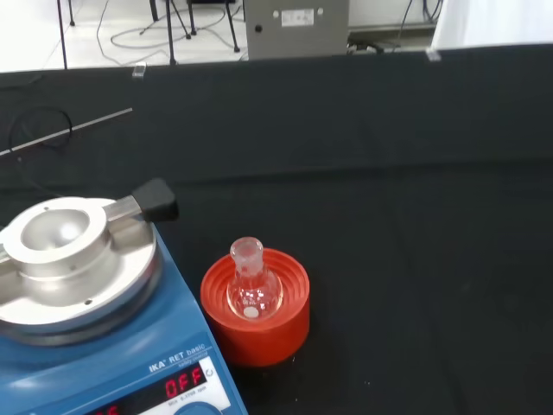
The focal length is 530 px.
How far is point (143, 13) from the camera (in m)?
2.882
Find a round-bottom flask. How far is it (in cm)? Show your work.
Location: (252, 284)
Edge pixels: (254, 238), (254, 319)
Apparent size = 319 − 238 = 81 px
Actual size ≈ 6.9 cm
Depth = focal length × actual size / apparent size = 530 × 6.9 / 81 = 45.1 cm
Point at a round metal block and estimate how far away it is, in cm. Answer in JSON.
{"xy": [69, 258], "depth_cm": 39.3}
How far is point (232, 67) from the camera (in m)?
0.885
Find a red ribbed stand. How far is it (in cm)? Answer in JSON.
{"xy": [263, 342], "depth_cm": 43.0}
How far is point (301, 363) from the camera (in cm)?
45.1
